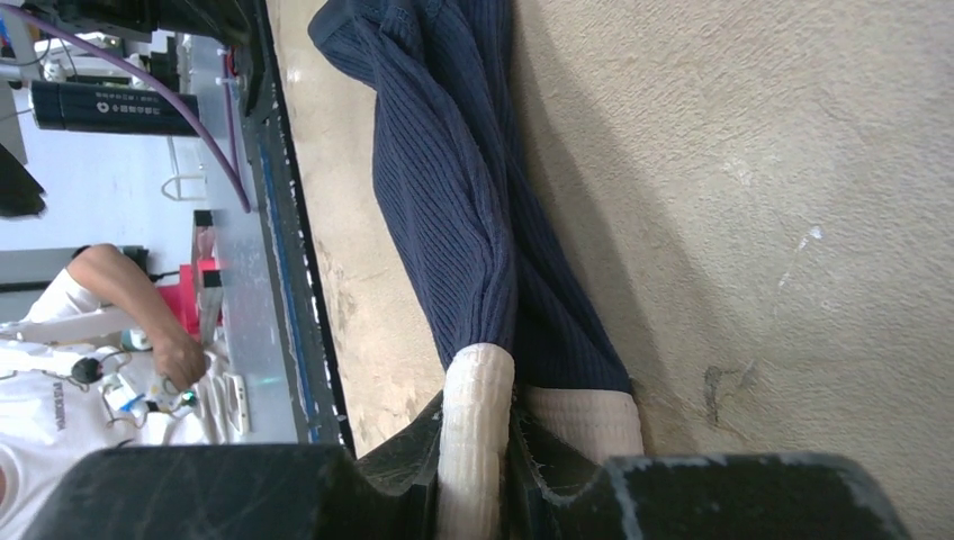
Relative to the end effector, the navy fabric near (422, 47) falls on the left.
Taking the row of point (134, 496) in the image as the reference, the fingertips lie above it.
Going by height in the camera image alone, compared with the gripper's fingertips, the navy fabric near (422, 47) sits higher.
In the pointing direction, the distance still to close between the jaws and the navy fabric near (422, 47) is 64 millimeters.
